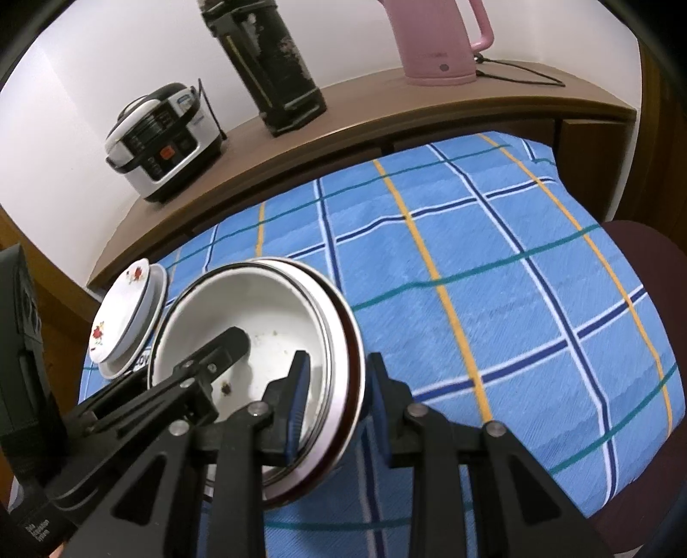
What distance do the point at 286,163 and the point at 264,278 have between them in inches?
10.52

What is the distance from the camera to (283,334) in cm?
14.5

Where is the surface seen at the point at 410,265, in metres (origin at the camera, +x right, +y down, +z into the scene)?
(0.060, -0.022, 0.204)

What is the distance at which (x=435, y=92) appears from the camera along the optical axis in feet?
0.995

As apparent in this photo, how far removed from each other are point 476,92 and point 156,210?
61.7 cm

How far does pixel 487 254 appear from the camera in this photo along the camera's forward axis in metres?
0.184

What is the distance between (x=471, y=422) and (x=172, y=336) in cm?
18.0

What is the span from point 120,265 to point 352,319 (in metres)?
0.554

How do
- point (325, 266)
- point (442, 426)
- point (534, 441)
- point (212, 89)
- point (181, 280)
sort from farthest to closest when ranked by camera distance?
point (212, 89) → point (181, 280) → point (325, 266) → point (534, 441) → point (442, 426)

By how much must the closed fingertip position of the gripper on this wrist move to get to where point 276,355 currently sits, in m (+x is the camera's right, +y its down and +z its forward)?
(-0.035, -0.001, 0.018)

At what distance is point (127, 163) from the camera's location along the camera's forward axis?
0.311 meters

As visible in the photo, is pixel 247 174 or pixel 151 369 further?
pixel 247 174

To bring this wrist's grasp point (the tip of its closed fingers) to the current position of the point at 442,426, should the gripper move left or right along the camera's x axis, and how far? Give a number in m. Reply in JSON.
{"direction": "right", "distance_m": 0.031}

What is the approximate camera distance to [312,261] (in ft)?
0.803

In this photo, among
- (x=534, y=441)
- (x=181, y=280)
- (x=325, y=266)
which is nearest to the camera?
(x=534, y=441)

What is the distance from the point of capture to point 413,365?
6.32 inches

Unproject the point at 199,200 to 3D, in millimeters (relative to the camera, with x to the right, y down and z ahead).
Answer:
(-210, -143, 349)

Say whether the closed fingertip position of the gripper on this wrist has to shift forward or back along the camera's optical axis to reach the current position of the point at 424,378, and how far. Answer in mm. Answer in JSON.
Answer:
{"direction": "forward", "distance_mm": 24}

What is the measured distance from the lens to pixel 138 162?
1.051ft

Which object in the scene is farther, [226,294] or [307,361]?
[226,294]

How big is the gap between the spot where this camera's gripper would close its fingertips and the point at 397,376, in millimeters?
53

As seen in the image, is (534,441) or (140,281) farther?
(140,281)

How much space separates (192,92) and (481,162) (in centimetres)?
50.7

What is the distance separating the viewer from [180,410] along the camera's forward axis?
0.080 meters

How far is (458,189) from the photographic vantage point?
0.232 meters

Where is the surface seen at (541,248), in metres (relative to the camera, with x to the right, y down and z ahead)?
(0.172, -0.038, 0.168)

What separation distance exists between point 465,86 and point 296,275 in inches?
17.72
